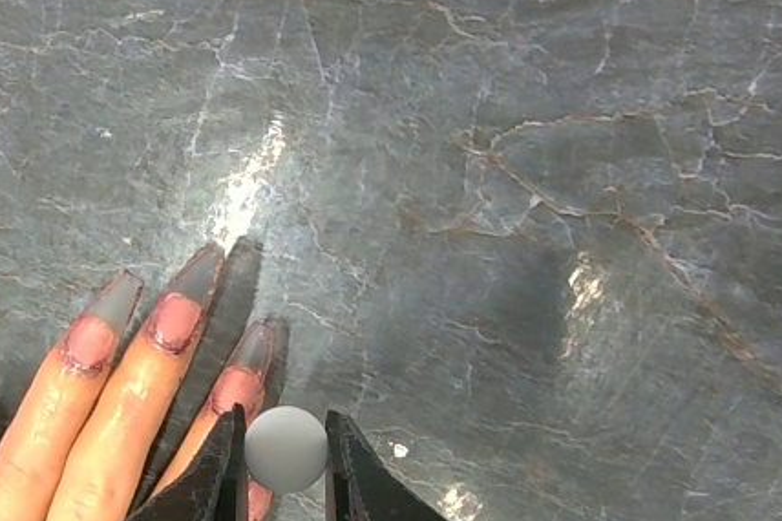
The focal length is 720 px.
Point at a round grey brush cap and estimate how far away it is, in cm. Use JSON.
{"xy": [285, 439], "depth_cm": 14.0}
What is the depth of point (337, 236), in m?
0.162
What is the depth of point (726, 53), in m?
0.133
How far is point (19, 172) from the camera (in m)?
0.180
